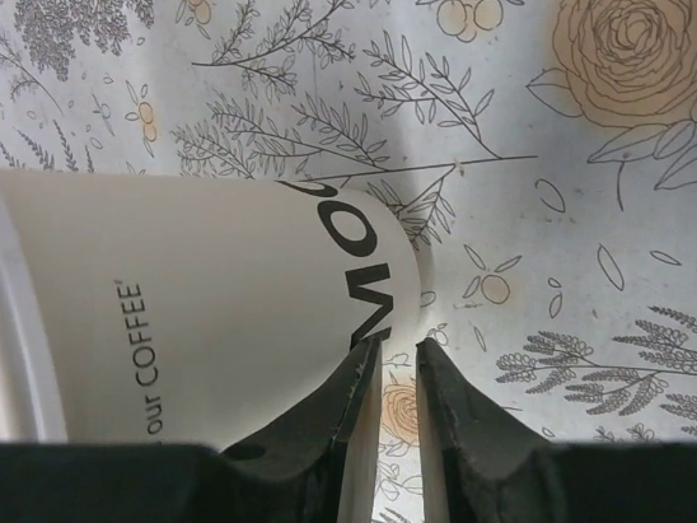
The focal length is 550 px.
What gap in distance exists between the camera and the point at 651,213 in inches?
5.07

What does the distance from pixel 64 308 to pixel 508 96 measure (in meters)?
0.11

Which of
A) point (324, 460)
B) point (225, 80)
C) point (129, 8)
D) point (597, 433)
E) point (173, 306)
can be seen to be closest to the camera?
point (324, 460)

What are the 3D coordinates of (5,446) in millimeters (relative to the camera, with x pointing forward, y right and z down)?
(36, -21, 12)

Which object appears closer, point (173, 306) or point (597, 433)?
point (173, 306)

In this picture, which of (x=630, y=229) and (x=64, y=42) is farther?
(x=64, y=42)

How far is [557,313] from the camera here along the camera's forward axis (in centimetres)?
15.2

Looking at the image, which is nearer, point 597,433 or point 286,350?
point 286,350

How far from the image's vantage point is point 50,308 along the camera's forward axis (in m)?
0.09

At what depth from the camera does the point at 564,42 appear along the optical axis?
0.13 metres

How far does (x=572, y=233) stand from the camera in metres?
0.14

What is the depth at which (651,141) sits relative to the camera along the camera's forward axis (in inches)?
4.90

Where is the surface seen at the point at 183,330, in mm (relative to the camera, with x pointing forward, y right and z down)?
(108, -31, 13)

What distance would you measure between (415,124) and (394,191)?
0.02 m

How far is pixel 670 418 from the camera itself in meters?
0.14

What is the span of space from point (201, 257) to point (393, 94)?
8.3 centimetres

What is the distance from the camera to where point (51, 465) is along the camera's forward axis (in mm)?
35

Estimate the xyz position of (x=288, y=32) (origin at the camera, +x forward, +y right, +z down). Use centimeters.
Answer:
(18.4, -1.9, -7.5)

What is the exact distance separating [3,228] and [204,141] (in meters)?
0.14

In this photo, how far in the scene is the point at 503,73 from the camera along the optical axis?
143mm

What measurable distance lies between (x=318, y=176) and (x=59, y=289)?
11.2 cm

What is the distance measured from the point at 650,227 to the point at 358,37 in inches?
3.93

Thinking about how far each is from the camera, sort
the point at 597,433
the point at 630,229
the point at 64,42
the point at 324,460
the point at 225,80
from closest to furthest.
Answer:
the point at 324,460 < the point at 630,229 < the point at 597,433 < the point at 225,80 < the point at 64,42
